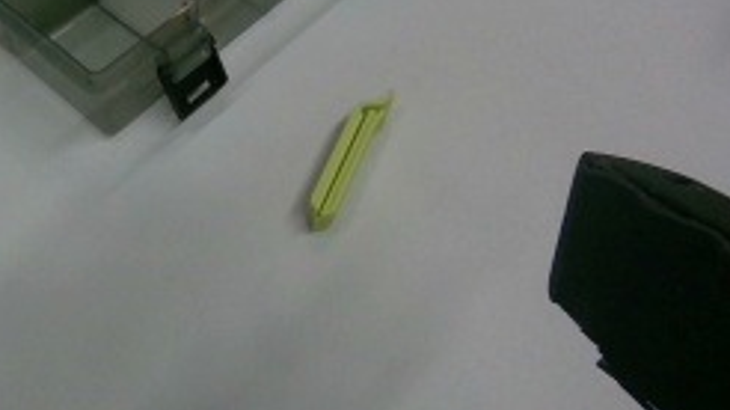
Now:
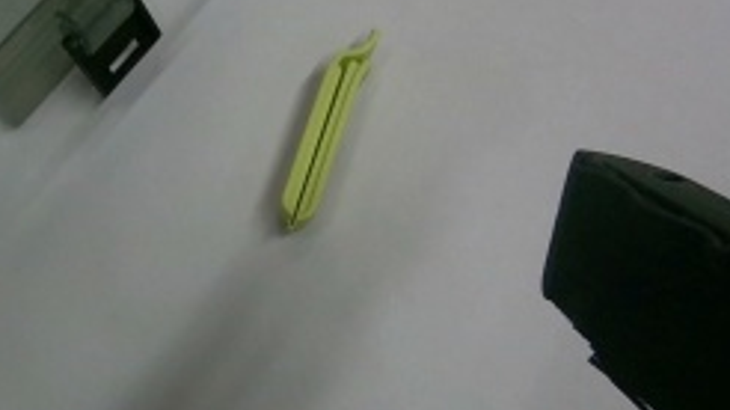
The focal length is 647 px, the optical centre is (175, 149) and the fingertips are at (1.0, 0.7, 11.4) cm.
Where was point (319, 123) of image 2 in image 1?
[343, 148]
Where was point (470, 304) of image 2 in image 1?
[463, 302]
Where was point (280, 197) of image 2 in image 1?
[309, 199]
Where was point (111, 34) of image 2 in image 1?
[192, 70]
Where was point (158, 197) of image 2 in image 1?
[213, 197]
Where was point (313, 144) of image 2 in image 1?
[338, 162]
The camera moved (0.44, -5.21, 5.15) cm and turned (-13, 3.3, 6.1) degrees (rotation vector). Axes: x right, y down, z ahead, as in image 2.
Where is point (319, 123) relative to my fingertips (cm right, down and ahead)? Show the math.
In image 1: (343, 148)
Lens distortion: small
Without the rotation = (343, 148) rotated by (13, -3.3, -6.1) degrees = (299, -17)
Shift in y = -17 - 123 = -140 px
Pixels from centre = -17 - 149 = -166 px
Depth = (focal length * move down - pixels from centre * move ahead) / shift = (647 * (-5.21) - (-166) * 5.15) / (-140) = (-3370.87 - (-854.9)) / (-140) = -2515.97 / (-140) = 18.0 cm
Right of the camera = (x - centre x) * depth / focal length = (319 - 175) * 18.0 / 647 = 4.0 cm
Down from the camera = (y - centre y) * depth / focal length = (123 - 149) * 18.0 / 647 = -0.7 cm
From the fingertips = (right, down, depth) - fingertips = (4.0, -0.7, 18.0) - (1.0, 0.7, 11.4) = (3.0, -1.4, 6.6) cm
Would the fingertips close on that exact spot? no
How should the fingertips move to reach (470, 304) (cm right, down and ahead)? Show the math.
In image 1: (463, 302)
Lens distortion: small
Without the rotation = (463, 302) rotated by (13, -3.3, -6.1) degrees = (420, 123)
Shift in y = 123 - 304 = -181 px
Pixels from centre = 123 - 149 = -26 px
Depth = (focal length * move down - pixels from centre * move ahead) / shift = (647 * (-5.21) - (-26) * 5.15) / (-181) = (-3370.87 - (-133.9)) / (-181) = -3236.97 / (-181) = 17.9 cm
Right of the camera = (x - centre x) * depth / focal length = (470 - 175) * 17.9 / 647 = 8.2 cm
Down from the camera = (y - centre y) * depth / focal length = (304 - 149) * 17.9 / 647 = 4.3 cm
From the fingertips = (right, down, depth) - fingertips = (8.2, 4.3, 17.9) - (1.0, 0.7, 11.4) = (7.2, 3.6, 6.5) cm
Would the fingertips close on that exact spot? no
